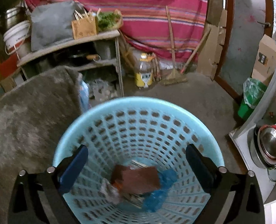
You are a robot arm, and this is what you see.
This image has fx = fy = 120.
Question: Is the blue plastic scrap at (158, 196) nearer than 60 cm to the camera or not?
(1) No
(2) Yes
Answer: 2

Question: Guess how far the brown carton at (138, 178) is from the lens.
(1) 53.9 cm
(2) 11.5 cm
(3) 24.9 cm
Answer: 3

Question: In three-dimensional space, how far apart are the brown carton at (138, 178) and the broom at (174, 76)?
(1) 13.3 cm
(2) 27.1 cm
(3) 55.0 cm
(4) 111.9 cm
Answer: 4

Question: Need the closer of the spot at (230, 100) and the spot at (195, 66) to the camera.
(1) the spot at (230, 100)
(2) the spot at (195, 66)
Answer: 1

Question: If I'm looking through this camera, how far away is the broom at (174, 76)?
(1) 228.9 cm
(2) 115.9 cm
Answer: 2

